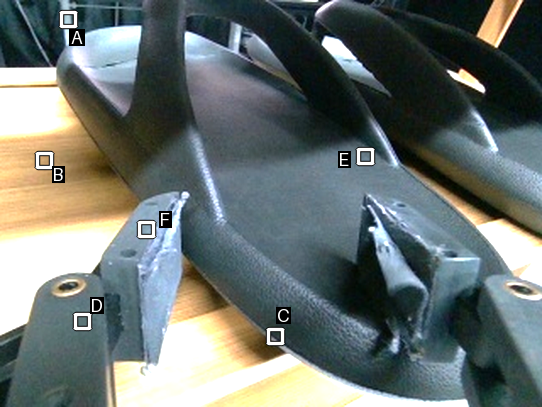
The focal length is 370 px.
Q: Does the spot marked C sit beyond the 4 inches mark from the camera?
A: no
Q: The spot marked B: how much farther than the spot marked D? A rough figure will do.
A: approx. 4 inches
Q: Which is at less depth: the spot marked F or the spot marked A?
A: the spot marked F
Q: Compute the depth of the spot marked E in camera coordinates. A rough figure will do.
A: approx. 7 inches
